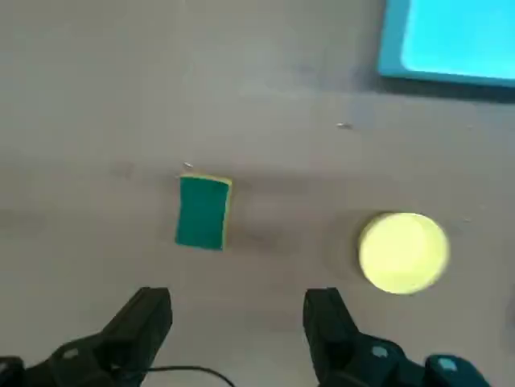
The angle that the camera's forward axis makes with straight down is 12°.
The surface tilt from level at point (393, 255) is 8°.
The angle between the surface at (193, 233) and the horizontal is 2°.
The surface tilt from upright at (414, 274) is 40°.
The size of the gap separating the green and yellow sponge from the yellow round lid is 187mm.
